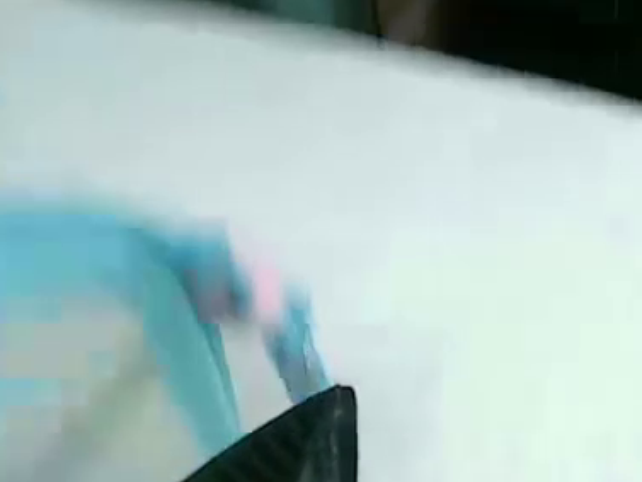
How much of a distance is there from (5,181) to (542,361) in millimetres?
349

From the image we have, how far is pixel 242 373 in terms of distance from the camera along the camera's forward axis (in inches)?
14.44

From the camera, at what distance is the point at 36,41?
62.1 cm

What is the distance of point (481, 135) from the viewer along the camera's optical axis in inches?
17.95

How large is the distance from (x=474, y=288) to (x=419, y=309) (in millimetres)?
30

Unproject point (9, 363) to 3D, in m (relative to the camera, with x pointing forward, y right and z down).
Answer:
(0.396, -0.153, 0.061)

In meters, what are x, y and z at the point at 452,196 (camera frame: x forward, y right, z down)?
(0.426, 0.073, -0.025)

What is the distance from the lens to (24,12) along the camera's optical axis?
2.149ft

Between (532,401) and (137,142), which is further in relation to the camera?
(137,142)

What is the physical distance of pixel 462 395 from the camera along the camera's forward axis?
336 mm

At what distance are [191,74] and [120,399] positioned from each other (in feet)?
0.870

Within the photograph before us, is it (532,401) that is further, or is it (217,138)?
(217,138)

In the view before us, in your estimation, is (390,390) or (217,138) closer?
(390,390)

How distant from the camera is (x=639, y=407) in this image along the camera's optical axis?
1.034ft

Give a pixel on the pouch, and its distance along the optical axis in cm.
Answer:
[33,331], 40.9 cm

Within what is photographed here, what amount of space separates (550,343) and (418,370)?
63mm

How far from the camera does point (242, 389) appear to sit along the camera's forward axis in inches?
14.22

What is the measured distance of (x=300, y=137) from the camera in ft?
1.591
